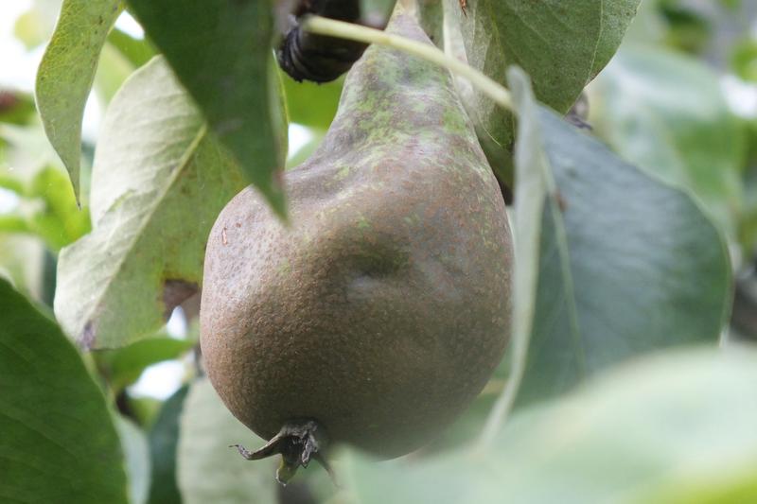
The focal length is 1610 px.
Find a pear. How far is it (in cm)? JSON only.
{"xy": [363, 275], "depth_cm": 31.4}
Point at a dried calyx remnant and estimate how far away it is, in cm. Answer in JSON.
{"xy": [293, 448], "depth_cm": 32.5}
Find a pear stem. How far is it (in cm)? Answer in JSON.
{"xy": [413, 49], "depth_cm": 33.2}
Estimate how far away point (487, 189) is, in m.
0.337
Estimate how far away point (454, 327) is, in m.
0.316
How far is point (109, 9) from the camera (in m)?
0.352
